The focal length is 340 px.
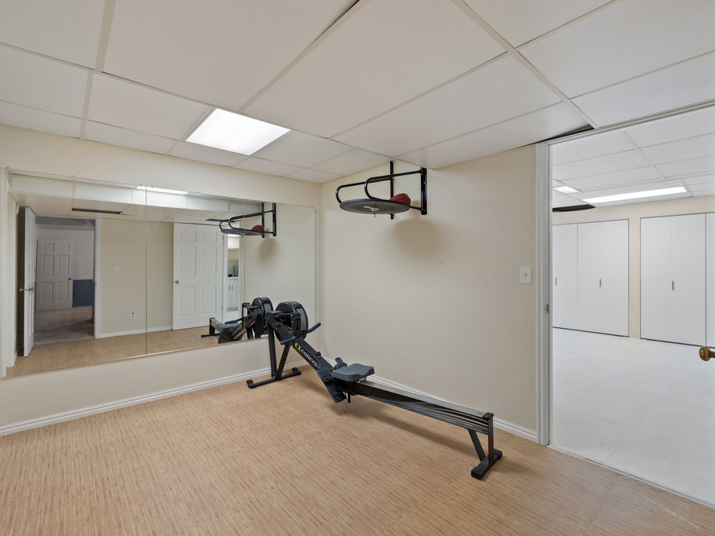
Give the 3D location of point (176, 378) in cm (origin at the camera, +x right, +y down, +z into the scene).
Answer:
(-180, 110, 341)

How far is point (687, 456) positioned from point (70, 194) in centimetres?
512

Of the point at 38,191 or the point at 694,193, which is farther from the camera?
the point at 694,193

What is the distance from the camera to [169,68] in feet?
5.75

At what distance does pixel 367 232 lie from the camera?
3.91 metres

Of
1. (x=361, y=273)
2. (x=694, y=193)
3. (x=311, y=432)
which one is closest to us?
(x=311, y=432)

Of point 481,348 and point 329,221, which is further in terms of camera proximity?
point 329,221

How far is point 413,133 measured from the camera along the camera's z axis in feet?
8.05

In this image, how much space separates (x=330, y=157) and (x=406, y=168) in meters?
0.78

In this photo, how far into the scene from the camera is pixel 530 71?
5.50ft

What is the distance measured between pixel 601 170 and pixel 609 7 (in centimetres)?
297

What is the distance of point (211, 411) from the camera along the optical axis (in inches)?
120

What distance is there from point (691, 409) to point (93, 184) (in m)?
5.77

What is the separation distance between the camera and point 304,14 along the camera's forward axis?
1361mm

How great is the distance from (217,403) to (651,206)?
7232 mm

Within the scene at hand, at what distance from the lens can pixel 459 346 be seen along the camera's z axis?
307 centimetres

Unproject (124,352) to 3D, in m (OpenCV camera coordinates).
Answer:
(-2.13, 0.78, 3.14)

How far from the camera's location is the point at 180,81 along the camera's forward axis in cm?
187

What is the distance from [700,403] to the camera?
3314 millimetres

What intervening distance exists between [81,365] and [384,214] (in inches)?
120

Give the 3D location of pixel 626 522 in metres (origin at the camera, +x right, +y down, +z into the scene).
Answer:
(1.38, 1.30, 1.77)

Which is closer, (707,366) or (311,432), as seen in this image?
(311,432)

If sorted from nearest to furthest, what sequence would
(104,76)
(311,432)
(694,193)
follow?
(104,76) < (311,432) < (694,193)
